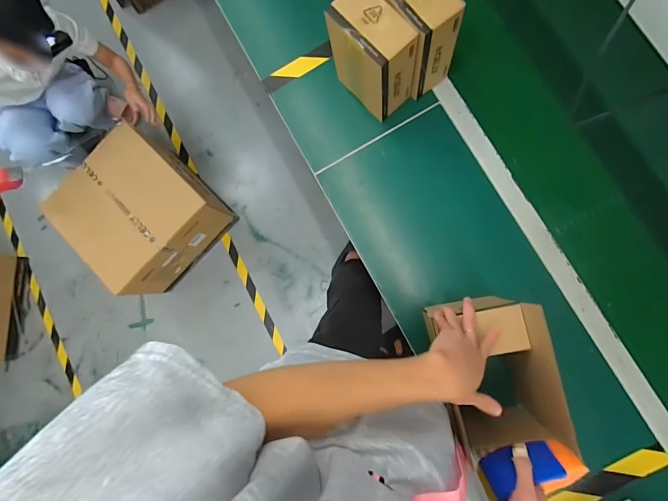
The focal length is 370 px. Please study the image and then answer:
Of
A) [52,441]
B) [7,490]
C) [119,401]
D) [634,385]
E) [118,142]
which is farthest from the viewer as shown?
[118,142]

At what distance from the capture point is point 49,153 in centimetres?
138.8

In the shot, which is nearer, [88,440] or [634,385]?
[88,440]

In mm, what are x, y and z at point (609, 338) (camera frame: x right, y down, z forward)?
(510, 162, 679)

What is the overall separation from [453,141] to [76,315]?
1.76m

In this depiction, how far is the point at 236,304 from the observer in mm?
1564

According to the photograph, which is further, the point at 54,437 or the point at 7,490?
the point at 54,437

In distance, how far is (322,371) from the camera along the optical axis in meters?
0.40

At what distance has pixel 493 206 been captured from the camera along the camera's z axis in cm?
74.7

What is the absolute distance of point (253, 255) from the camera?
1582 mm

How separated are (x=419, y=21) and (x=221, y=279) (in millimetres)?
1276

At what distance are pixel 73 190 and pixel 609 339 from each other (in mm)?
1619

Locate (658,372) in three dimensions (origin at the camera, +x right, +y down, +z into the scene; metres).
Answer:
(0.727, 0.273, 0.822)

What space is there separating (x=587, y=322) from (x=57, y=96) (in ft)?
5.87

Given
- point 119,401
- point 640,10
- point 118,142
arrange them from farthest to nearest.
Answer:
point 118,142
point 640,10
point 119,401

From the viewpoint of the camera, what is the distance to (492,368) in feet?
2.40

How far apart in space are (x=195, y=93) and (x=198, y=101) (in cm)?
5.3

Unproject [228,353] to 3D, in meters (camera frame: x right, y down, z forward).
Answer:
(-0.432, 0.422, 1.544)

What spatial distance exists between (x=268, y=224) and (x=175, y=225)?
45.8cm

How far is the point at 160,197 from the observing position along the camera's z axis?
4.248 feet

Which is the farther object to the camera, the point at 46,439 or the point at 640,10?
the point at 640,10

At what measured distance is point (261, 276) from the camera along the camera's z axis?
1.57m

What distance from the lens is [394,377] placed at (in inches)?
16.78
